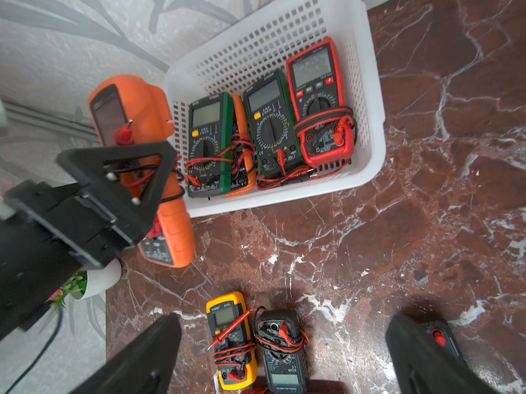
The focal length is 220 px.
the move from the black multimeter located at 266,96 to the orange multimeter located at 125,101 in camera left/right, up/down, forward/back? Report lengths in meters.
Left: 0.100 m, then down: 0.096 m, then back: 0.214 m
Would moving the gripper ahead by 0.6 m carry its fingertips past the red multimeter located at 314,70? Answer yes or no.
Yes
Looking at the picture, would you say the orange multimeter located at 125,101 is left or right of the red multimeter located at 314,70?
Left
